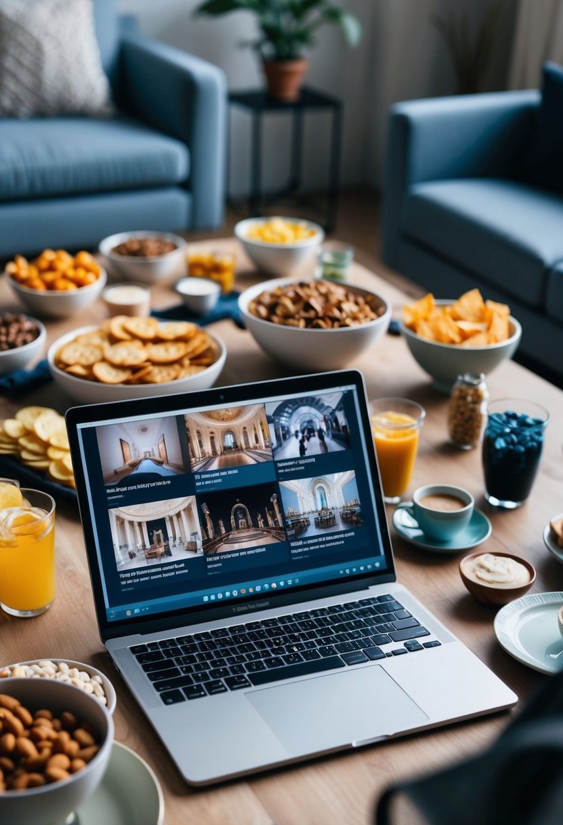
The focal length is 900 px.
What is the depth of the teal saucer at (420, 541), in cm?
123.4
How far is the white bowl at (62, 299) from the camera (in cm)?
186.7
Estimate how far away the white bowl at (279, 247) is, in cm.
214.3
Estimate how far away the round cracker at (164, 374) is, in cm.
153.4
